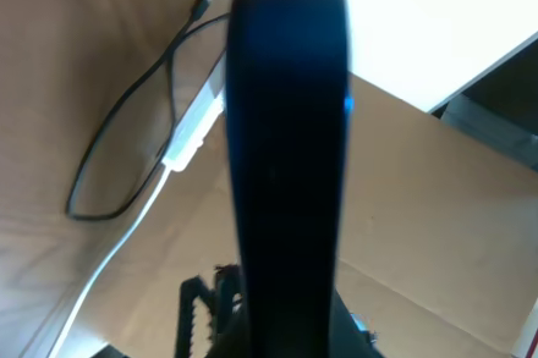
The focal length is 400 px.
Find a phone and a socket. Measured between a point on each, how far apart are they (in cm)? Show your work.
Phone: at (284, 126), depth ≈ 4.5 cm
Socket: at (196, 132), depth ≈ 51.7 cm
Gap across the image ≈ 13.7 cm
Depth gap = 51.7 − 4.5 = 47.2 cm
Distance = √(gap across the image² + depth gap²) = √(13.7² + 47.2²) = 49.1 cm
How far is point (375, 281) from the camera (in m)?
0.920
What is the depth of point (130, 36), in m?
0.306
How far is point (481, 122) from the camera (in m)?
1.202
